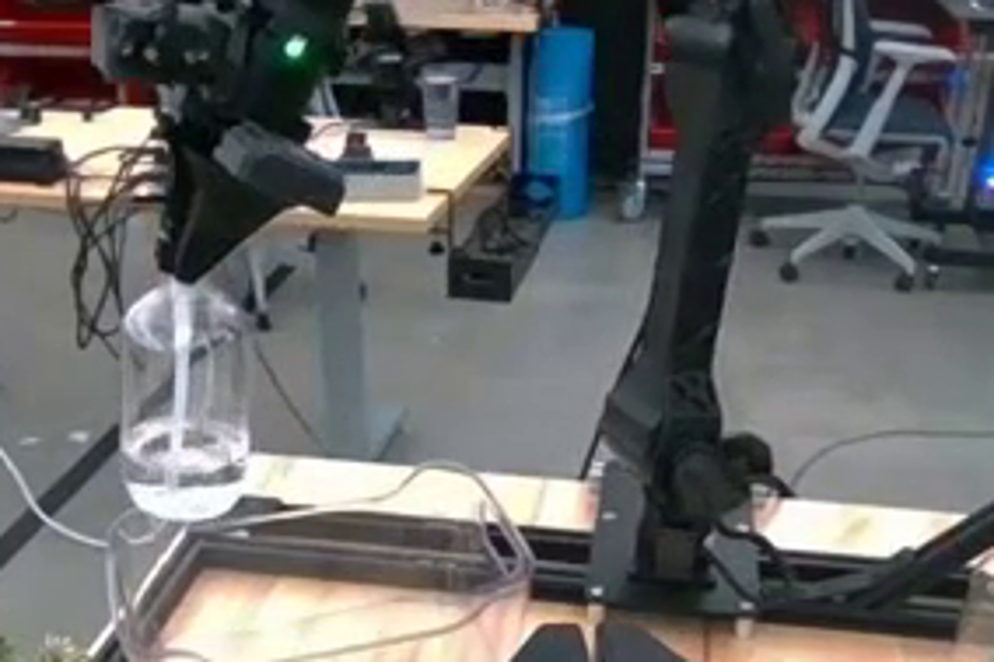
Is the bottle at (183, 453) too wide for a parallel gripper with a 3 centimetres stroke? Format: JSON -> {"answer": true}
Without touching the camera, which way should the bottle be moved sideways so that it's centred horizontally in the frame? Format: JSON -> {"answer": "right"}
